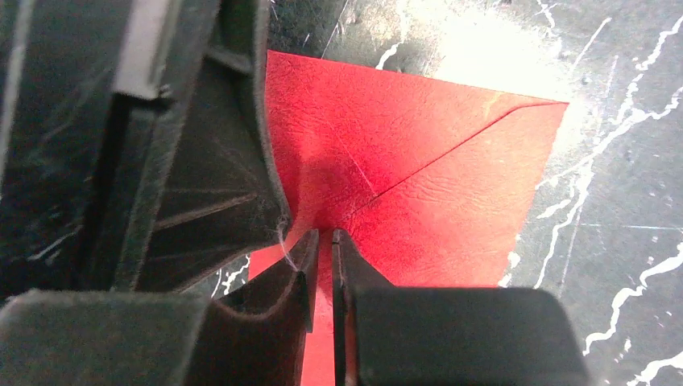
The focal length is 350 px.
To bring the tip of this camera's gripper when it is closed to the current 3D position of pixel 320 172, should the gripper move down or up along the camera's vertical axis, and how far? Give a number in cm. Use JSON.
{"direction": "up", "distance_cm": 2.7}

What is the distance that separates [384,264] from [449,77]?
7.9cm

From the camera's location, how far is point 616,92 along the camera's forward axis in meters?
0.120

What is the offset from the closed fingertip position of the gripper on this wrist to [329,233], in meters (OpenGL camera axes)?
(0.003, 0.002, -0.001)

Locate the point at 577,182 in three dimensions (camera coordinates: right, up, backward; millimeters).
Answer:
(89, 5, -131)

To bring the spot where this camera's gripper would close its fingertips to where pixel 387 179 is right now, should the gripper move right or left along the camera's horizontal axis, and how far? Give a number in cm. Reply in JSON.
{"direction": "right", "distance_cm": 2.6}

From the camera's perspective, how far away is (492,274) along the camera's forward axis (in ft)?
0.480

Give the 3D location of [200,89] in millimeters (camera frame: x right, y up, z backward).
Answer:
(-34, 26, -83)

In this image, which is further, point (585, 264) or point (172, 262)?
point (585, 264)

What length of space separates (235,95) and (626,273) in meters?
0.162

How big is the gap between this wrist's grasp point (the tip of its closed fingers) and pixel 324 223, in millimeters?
6

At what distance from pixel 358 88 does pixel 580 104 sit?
0.079 meters

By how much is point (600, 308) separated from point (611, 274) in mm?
16

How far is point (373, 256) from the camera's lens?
0.151 m

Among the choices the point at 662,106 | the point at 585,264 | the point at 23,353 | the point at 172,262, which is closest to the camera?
the point at 23,353

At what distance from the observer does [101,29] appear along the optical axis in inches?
1.75

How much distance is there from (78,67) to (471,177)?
0.123 meters

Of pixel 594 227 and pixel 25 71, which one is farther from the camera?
pixel 594 227

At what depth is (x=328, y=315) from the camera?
0.533ft

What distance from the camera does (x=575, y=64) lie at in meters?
0.119

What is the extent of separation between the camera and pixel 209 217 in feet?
0.337

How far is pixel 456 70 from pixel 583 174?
0.204 ft

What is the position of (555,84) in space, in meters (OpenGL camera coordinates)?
(0.075, 0.040, -0.122)

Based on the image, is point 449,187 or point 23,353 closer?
point 23,353

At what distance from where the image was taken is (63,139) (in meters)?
0.047

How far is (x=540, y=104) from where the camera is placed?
124mm

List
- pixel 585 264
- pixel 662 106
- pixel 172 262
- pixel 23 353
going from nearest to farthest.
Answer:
pixel 23 353 → pixel 172 262 → pixel 662 106 → pixel 585 264
